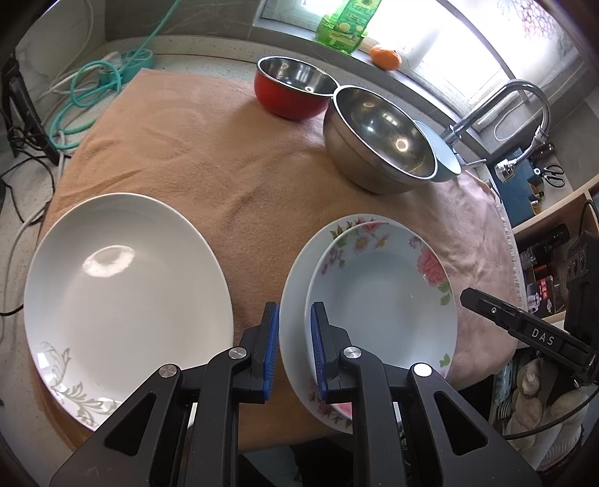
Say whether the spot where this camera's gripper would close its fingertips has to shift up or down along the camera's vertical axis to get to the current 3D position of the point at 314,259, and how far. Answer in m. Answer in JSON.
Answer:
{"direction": "up", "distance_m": 0.027}

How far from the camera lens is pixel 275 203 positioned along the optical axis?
0.211 metres

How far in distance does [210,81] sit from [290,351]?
35.0cm

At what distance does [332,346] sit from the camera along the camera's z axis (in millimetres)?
83

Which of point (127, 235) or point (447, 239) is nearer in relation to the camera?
point (127, 235)

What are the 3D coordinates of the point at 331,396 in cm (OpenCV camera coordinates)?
(1.2, 4.9, 6.5)

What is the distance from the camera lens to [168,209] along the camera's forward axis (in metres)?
0.144

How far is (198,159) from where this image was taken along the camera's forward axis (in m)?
0.197

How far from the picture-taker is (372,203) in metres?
0.252

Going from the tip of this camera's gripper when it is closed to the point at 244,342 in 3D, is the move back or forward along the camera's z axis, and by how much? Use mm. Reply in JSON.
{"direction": "back", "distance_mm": 43}

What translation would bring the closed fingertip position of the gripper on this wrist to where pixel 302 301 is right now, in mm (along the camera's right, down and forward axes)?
(5, 2, 29)

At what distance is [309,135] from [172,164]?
6.54 inches

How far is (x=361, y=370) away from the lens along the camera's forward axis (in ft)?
0.220

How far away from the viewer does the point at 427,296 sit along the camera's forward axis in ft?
0.701

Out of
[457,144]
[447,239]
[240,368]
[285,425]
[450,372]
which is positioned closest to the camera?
[240,368]

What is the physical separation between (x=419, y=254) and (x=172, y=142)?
0.912 ft

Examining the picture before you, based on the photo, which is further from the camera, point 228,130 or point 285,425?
point 228,130

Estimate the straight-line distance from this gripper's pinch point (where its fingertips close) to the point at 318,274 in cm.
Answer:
3.7

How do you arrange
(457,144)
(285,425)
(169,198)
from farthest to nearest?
(457,144) → (169,198) → (285,425)

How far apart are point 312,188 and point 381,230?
0.083m

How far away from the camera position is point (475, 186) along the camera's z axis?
423mm

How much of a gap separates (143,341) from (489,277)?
1.702ft

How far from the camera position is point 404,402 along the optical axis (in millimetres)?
61

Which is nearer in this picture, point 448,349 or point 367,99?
point 448,349

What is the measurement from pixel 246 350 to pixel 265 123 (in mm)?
250

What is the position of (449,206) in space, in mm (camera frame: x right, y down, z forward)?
(269, -74, 331)

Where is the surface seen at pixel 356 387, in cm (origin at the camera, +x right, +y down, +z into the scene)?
(2.0, 4.5, 6.3)
